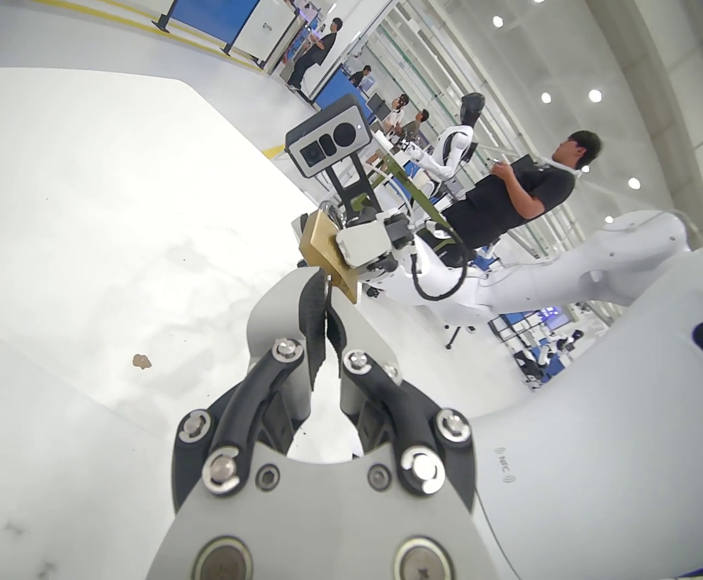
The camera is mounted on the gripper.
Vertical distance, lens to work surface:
0.235 meters
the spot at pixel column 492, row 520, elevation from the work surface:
0.093 meters
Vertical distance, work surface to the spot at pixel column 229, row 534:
0.172 meters
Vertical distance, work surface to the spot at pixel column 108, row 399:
0.000 meters
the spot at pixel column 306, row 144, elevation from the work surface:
0.186 meters
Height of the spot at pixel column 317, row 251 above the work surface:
0.181 meters
